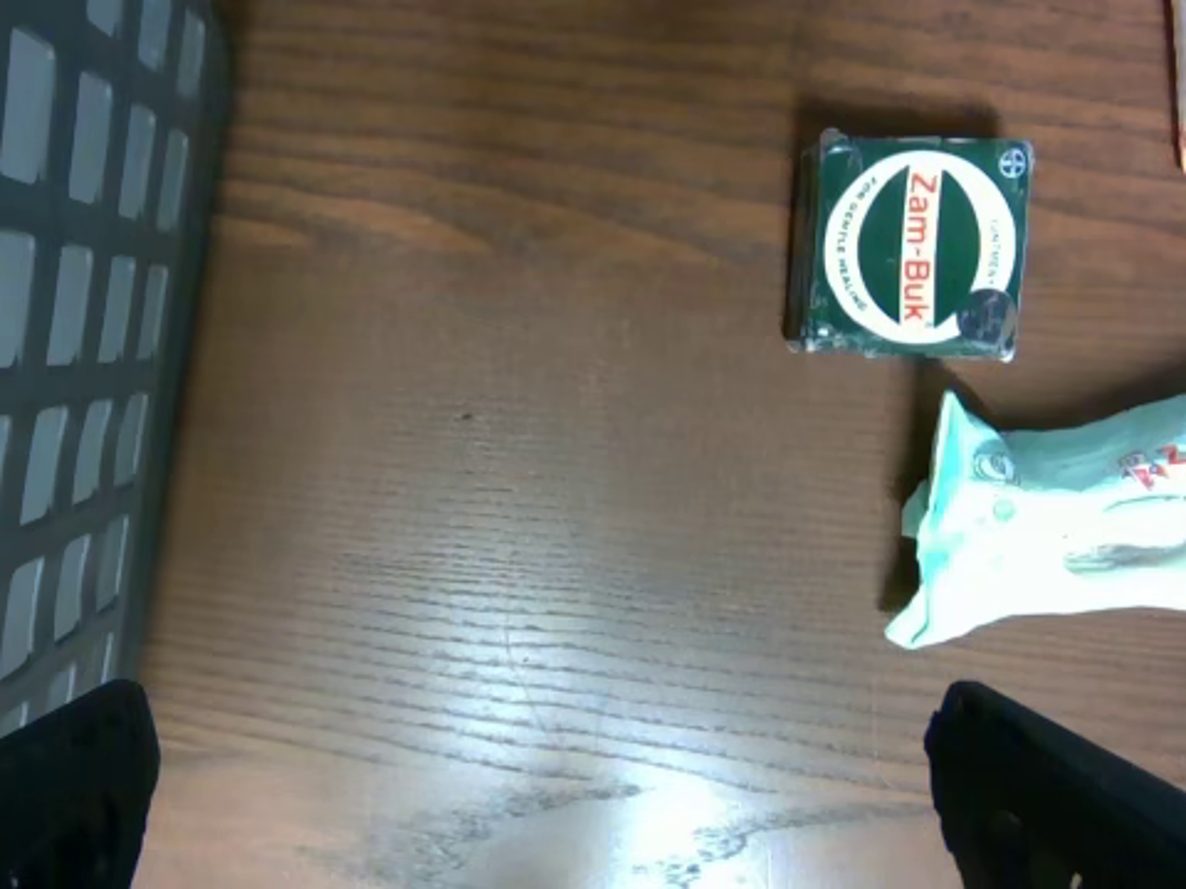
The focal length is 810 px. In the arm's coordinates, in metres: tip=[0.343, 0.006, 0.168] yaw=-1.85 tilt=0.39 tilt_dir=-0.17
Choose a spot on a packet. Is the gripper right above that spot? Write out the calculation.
Packet: at (1135, 509)
Spot straight below the gripper: (556, 509)
Error right in the picture ≈ 0.165 m
Error up in the picture ≈ 0.008 m
Picture right, in the arm's axes = (cos(yaw), sin(yaw)) = (cos(-1.85), sin(-1.85)) = (-0.276, -0.961)
Picture up, in the arm's axes = (-sin(yaw), cos(yaw)) = (0.961, -0.276)
Move = error right × picture right + error up × picture up = 0.165 × (-0.276, -0.961) + 0.008 × (0.961, -0.276) = (-0.038, -0.161) m
New position = tip + move = (0.343, 0.006) + (-0.038, -0.161) = (0.305, -0.155) m
Distance to move = √((-0.038)² + (-0.161)²) = 0.165 m
Lined up (within 0.02 m)? 0.165 ≥ 0.02, so no
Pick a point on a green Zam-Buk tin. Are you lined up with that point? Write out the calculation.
Green Zam-Buk tin: at (910, 230)
Spot straight below the gripper: (556, 509)
Error right in the picture ≈ 0.103 m
Error up in the picture ≈ 0.088 m
Picture right, in the arm's axes = (cos(yaw), sin(yaw)) = (cos(-1.85), sin(-1.85)) = (-0.276, -0.961)
Picture up, in the arm's axes = (-sin(yaw), cos(yaw)) = (0.961, -0.276)
Move = error right × picture right + error up × picture up = 0.103 × (-0.276, -0.961) + 0.088 × (0.961, -0.276) = (0.056, -0.123) m
New position = tip + move = (0.343, 0.006) + (0.056, -0.123) = (0.399, -0.117) m
Distance to move = √(0.056² + (-0.123)²) = 0.135 m
Lined up (within 0.02 m)? 0.135 ≥ 0.02, so no
